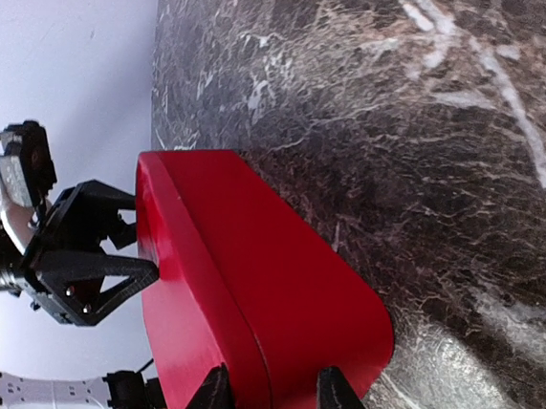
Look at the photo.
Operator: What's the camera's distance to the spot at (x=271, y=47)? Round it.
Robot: Seen from the camera, the spot at (x=271, y=47) lies at a depth of 17 centimeters.
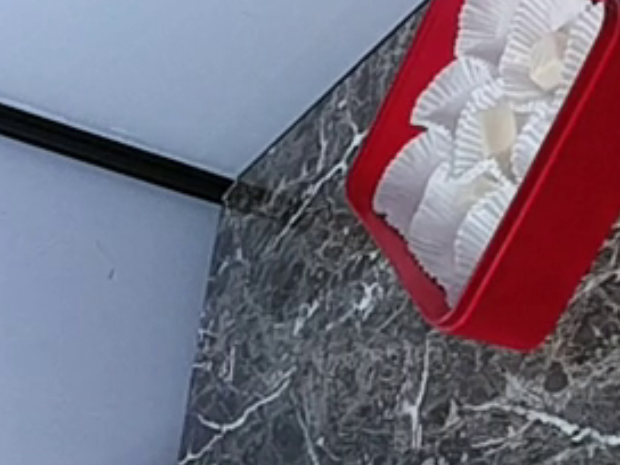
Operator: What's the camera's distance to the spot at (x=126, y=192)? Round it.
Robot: Seen from the camera, the spot at (x=126, y=192) lies at a depth of 100 centimeters.
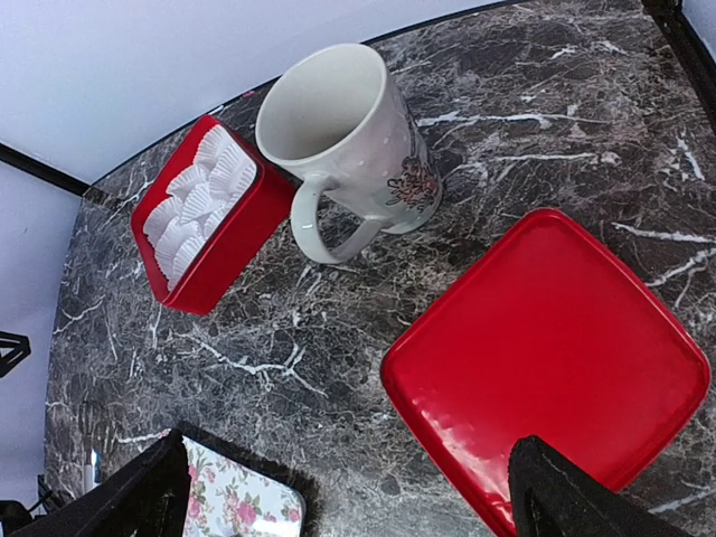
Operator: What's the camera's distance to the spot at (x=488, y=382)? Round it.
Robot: Seen from the camera, the spot at (x=488, y=382) lies at a depth of 25 centimeters.
